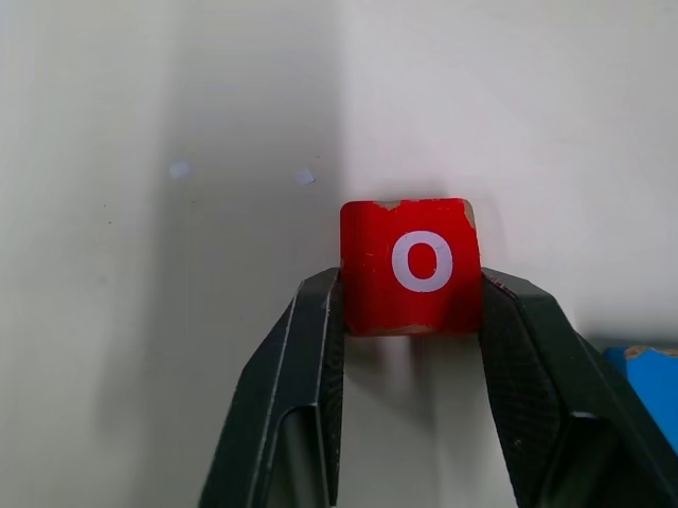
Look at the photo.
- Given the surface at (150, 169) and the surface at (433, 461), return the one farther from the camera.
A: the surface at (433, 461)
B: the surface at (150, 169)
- B
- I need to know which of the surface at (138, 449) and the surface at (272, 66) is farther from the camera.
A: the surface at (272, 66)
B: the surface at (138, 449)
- A
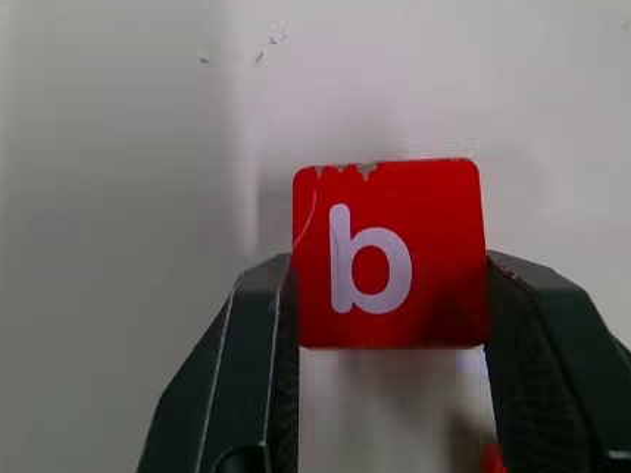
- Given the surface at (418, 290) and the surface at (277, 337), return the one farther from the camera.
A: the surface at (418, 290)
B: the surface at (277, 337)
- A
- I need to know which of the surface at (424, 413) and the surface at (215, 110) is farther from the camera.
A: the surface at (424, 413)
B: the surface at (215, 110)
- B
